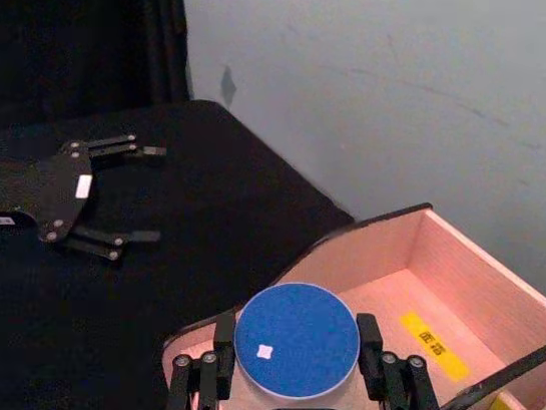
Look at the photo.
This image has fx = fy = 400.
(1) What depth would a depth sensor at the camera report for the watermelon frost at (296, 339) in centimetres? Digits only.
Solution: 14.8
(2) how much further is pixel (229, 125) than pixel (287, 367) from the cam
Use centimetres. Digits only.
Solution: 55.2
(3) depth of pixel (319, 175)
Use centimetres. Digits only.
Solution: 53.1
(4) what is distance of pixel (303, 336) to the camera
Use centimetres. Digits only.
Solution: 14.8
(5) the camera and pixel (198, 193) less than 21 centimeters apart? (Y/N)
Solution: N.
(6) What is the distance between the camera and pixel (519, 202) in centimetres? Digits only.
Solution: 28.8
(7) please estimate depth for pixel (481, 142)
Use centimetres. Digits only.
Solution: 30.3
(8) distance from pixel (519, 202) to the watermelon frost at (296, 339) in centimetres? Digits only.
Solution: 23.0
